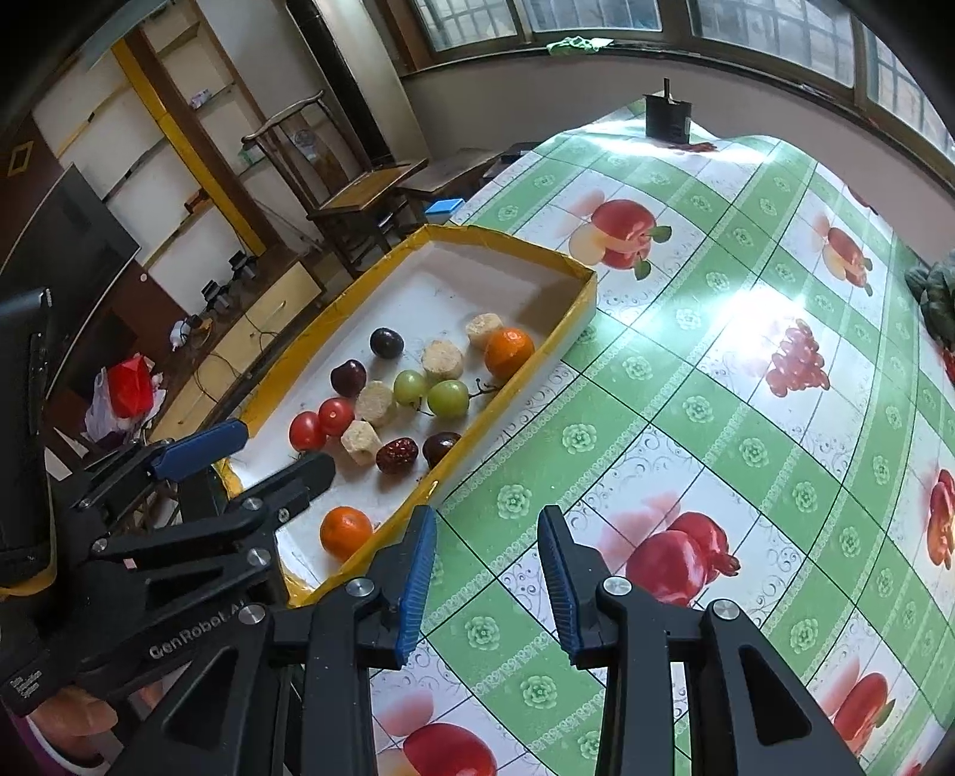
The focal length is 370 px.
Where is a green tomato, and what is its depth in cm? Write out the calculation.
Pixel: (449, 400)
Opposite edges: (427, 399), (469, 399)
Size in the image = 469 - 427 = 42 px
True size: about 2.9 cm
Depth = focal length * true size / size in the image = 370 * 2.9 / 42 = 25.5 cm
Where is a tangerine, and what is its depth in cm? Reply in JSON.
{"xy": [346, 529], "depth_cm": 21.1}
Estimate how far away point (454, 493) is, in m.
0.23
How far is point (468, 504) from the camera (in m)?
0.23
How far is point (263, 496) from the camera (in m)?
0.11
